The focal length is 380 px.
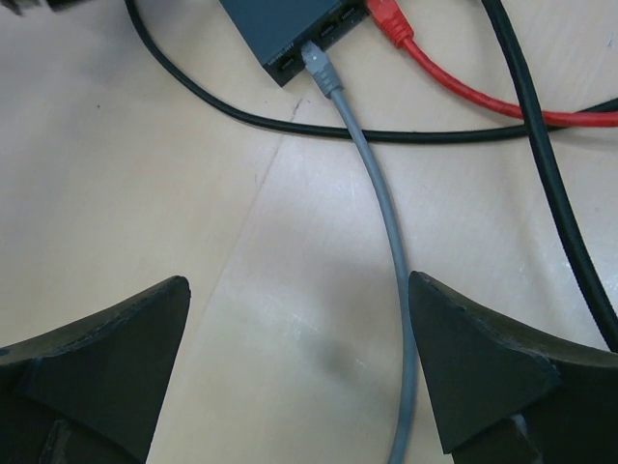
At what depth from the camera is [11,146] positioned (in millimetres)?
334

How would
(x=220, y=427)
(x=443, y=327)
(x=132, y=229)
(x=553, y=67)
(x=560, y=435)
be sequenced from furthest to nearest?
(x=132, y=229) > (x=220, y=427) > (x=553, y=67) > (x=443, y=327) > (x=560, y=435)

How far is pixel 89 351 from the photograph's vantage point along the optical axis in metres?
0.083

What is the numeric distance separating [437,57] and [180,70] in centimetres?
17.7

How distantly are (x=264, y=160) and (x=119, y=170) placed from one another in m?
0.121

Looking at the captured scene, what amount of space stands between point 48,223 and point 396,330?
28.0cm

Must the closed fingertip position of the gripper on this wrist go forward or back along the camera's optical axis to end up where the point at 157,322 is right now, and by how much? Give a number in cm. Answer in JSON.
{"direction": "back", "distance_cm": 3.0}

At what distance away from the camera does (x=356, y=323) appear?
20.1cm

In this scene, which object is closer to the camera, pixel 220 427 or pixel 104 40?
pixel 220 427

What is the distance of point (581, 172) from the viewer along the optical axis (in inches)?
6.80

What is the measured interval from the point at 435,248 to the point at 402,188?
3.6cm

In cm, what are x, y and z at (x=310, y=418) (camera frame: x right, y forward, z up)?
(0.0, 20.3, -9.8)

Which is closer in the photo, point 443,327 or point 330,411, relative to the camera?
point 443,327

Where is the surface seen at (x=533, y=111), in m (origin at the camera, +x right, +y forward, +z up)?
(0.091, 0.155, 0.050)

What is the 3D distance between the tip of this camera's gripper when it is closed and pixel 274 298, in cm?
7.5

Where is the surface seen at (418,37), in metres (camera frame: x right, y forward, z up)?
(0.060, 0.211, 0.110)

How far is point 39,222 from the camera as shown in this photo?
1.002ft

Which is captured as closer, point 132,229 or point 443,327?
point 443,327

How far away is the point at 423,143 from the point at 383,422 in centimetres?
14.4

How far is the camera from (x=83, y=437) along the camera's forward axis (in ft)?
0.265

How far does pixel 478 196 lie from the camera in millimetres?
188

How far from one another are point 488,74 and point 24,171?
0.360 metres

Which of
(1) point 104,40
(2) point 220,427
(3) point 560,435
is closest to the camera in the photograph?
(3) point 560,435

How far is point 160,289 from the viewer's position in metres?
0.125

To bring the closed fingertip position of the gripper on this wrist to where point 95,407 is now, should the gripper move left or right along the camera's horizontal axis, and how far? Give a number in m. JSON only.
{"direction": "left", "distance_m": 0.043}

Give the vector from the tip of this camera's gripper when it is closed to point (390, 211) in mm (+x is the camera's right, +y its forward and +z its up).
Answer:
(46, 47, 31)

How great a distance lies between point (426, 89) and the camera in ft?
0.671
